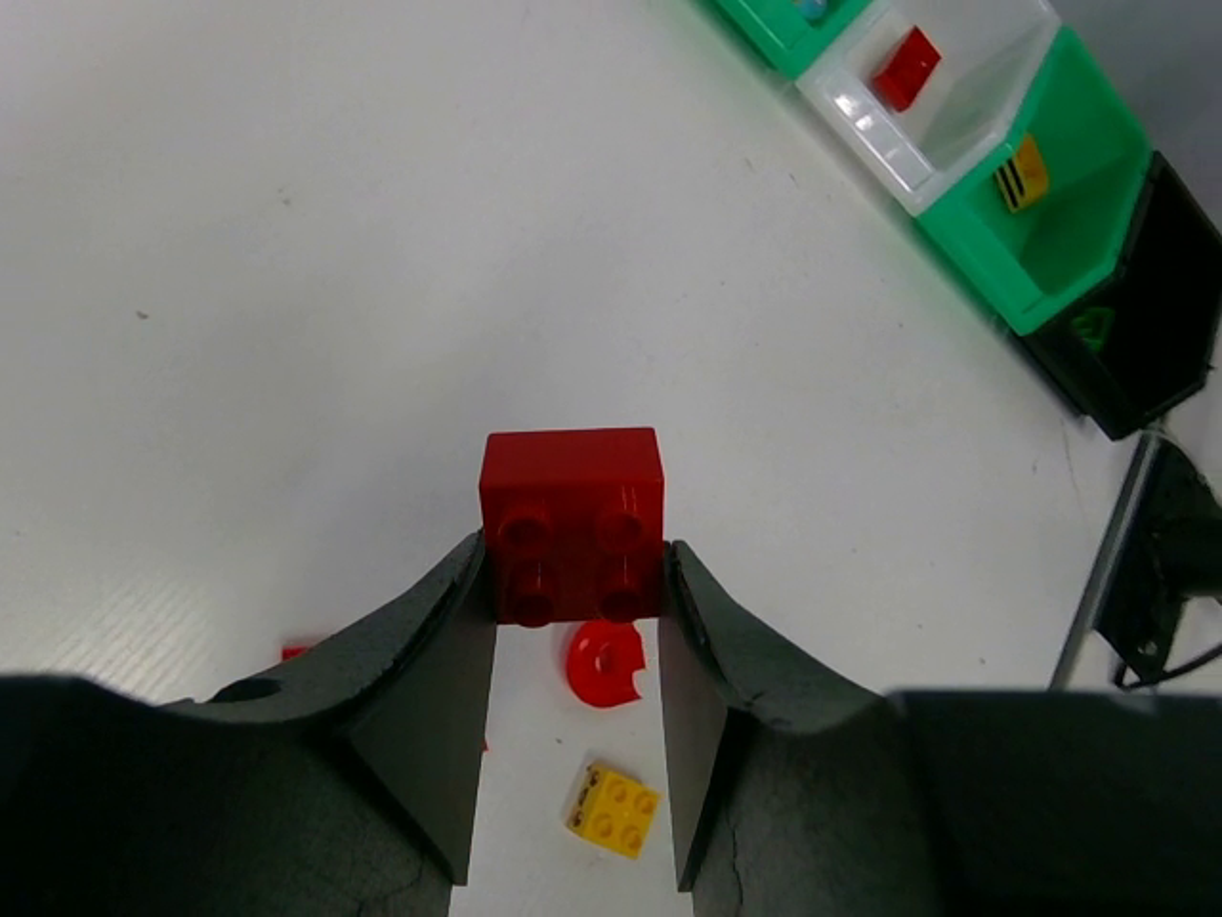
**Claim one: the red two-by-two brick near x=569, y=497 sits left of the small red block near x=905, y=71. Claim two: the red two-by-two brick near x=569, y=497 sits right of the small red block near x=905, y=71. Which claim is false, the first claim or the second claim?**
the second claim

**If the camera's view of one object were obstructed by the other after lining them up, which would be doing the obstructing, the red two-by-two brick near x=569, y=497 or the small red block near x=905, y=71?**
the red two-by-two brick

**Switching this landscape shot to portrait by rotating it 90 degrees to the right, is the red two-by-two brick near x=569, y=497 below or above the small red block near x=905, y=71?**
above

